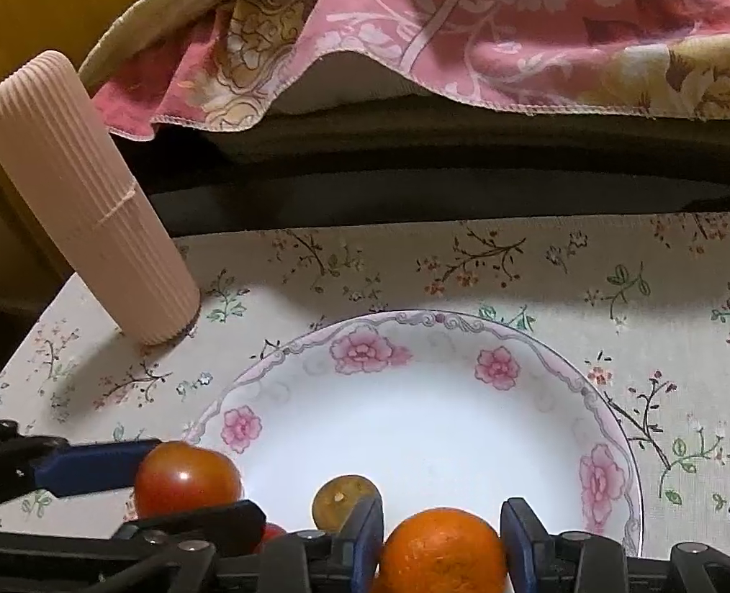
the spot at pixel <264, 53> z-depth (millimeters) ... 275
the spot at pixel <553, 33> depth from viewpoint (millimeters) ... 208
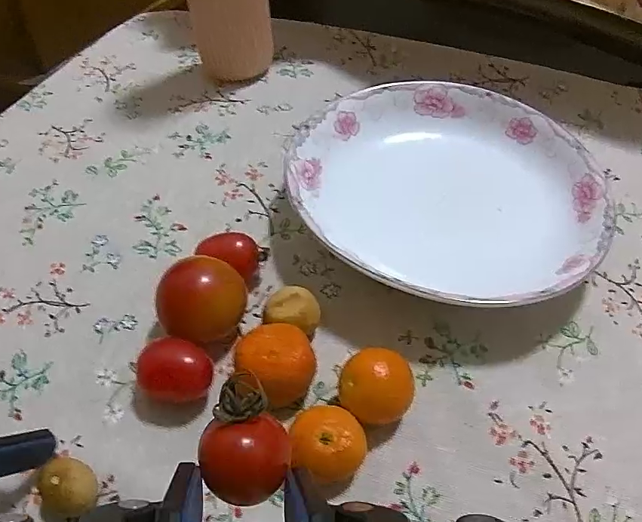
the spot at pixel <35, 2> z-depth (millimeters) ... 645
the spot at pixel <550, 304> depth from viewpoint (millimeters) ... 273
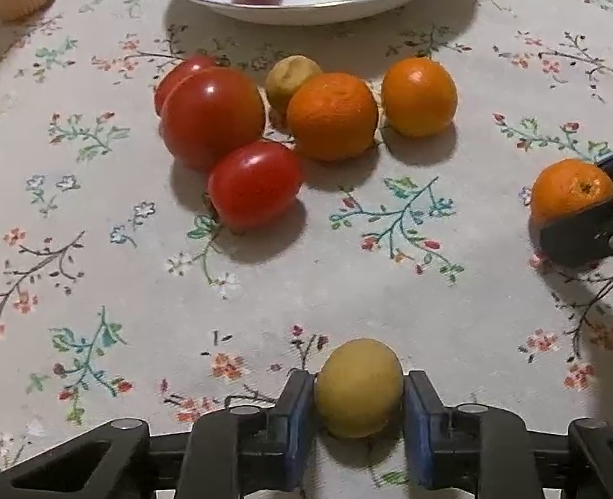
the spot at pixel <155, 106> z-depth (millimeters) ... 226
the spot at pixel <375, 321> depth from viewpoint (millimeters) ... 177
